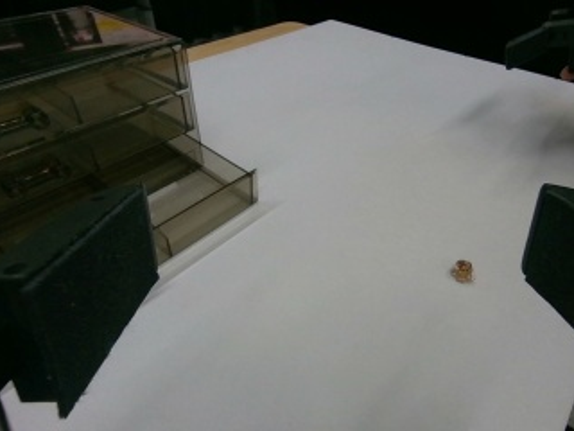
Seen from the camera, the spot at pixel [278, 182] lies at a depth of 32 cm.
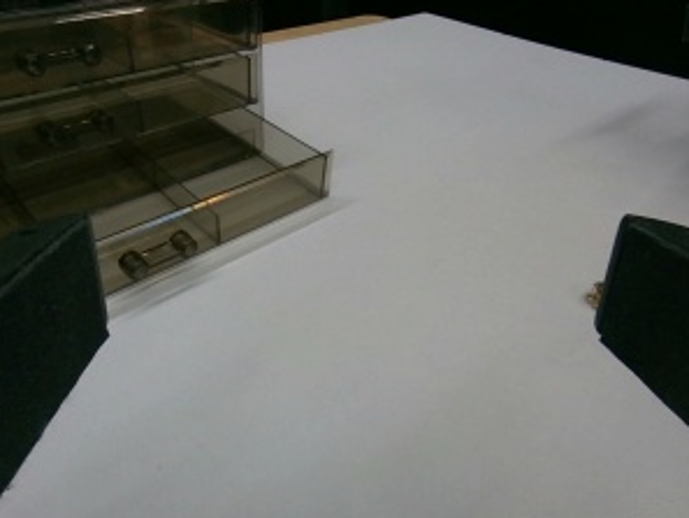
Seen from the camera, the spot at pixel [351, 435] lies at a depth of 18 cm.
